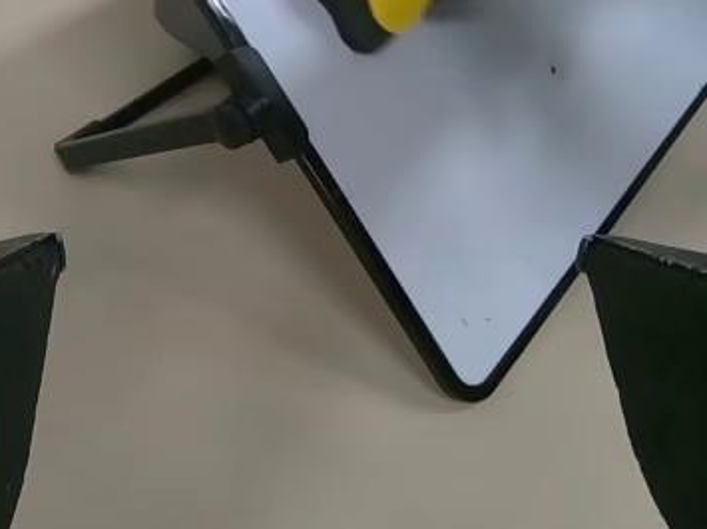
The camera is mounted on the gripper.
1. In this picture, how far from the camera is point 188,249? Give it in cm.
23.5
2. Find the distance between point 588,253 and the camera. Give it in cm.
10.9
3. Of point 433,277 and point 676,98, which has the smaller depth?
point 433,277
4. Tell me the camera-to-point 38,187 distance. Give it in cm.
23.8
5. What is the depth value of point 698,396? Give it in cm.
8.3
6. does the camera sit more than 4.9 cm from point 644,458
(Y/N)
Y
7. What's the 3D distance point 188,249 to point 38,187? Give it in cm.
5.3
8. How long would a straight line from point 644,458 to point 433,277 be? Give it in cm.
12.3
